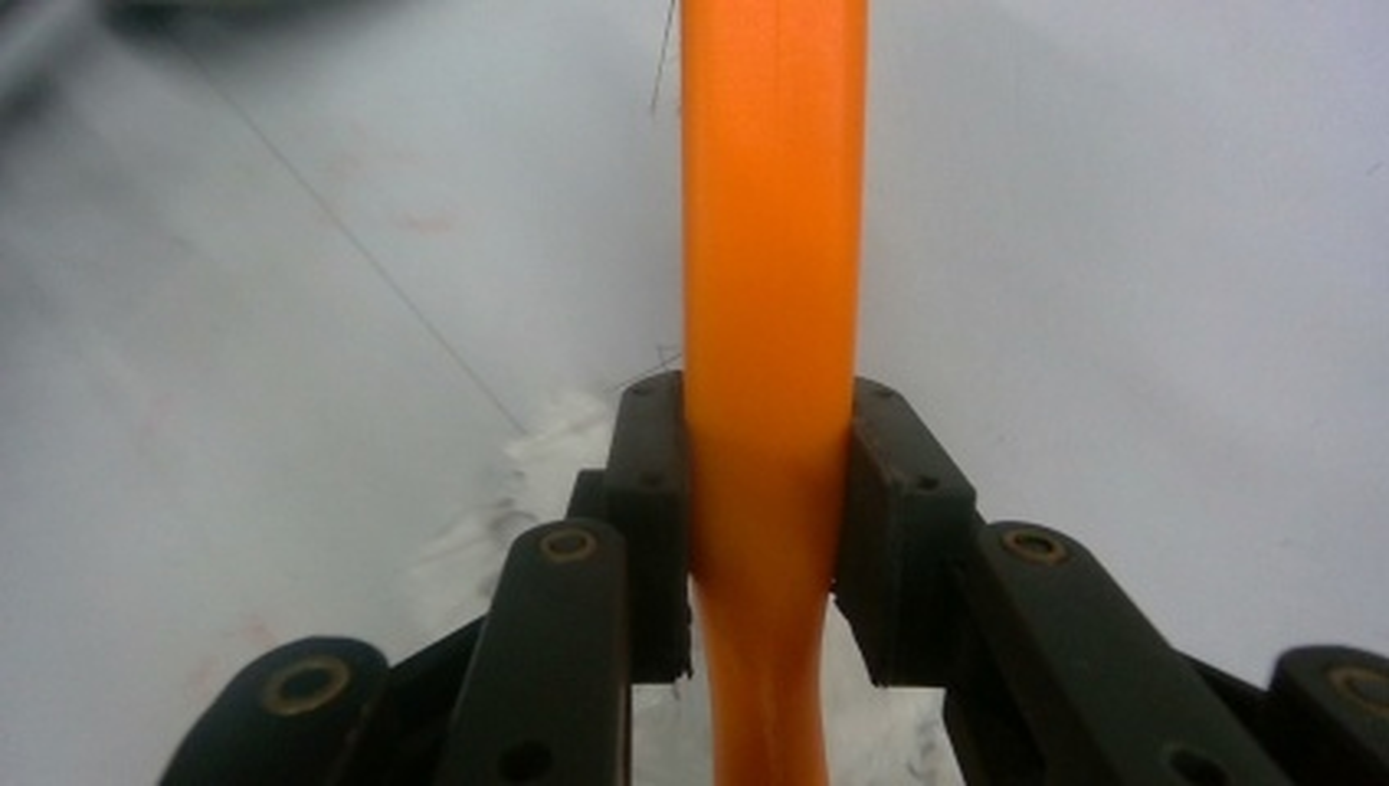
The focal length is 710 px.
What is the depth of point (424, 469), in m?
0.198
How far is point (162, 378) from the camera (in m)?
0.220
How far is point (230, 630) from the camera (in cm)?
19.7
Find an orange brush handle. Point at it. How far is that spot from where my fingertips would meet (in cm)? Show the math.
Where the fingertips would meet: pixel (749, 433), depth ≈ 11.2 cm
Orange brush handle: pixel (774, 50), depth ≈ 7.8 cm
Ahead = object depth − fingertip depth = 7.8 − 11.2 = -3.4 cm
Right of the fingertips ≈ 0.0 cm
Down from the fingertips ≈ -4.4 cm
Distance = √(ahead² + right² + down²) = √((-3.4)² + 0.0² + (-4.4)²) = 5.6 cm
